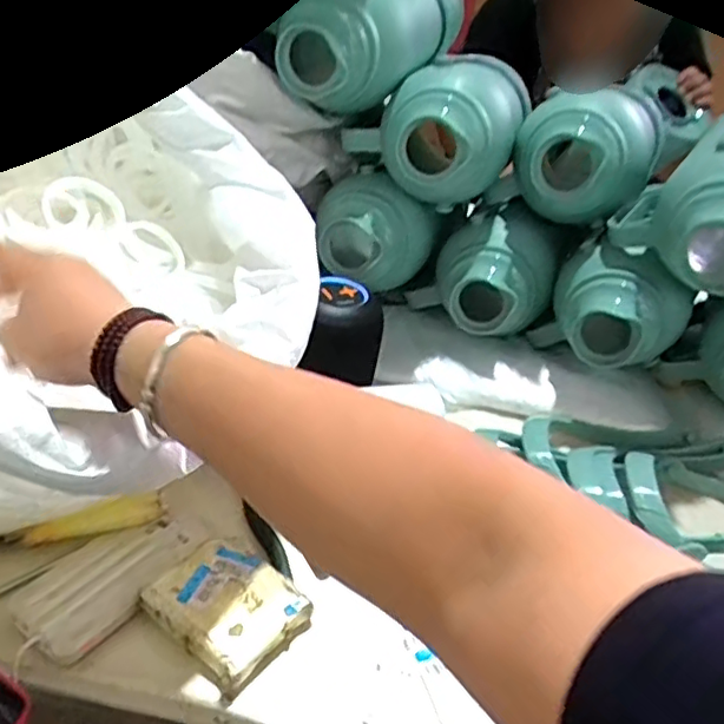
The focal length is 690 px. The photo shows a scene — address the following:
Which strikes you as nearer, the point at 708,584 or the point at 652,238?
the point at 708,584

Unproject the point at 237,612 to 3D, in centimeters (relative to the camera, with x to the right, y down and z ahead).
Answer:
(-8.9, 18.0, 49.3)

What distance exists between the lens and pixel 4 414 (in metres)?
0.346

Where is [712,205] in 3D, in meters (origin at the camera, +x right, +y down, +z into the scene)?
(0.363, -0.162, 0.710)

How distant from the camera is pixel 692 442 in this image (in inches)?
29.38

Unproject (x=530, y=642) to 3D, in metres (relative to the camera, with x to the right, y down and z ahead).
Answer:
(0.057, 0.096, 0.234)

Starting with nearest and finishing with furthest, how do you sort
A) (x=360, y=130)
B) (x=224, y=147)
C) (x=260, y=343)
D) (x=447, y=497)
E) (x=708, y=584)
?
(x=708, y=584), (x=447, y=497), (x=260, y=343), (x=224, y=147), (x=360, y=130)

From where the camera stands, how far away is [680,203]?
678 millimetres

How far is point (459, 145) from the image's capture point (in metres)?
0.707

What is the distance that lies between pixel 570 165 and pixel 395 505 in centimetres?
61.9

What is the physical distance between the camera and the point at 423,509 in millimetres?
271

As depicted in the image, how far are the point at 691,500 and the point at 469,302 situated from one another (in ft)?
1.060

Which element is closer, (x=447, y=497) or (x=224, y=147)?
(x=447, y=497)

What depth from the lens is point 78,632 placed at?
1.550 ft

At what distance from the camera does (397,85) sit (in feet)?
2.497

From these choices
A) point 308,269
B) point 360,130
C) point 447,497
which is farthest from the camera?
point 360,130

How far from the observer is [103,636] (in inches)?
18.84

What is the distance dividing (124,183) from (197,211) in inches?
2.67

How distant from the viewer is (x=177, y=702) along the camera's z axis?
465 mm

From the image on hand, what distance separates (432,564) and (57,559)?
0.374m

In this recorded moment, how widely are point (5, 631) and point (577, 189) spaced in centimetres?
69.0

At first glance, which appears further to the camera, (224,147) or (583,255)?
(583,255)

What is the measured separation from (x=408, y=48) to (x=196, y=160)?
305 millimetres
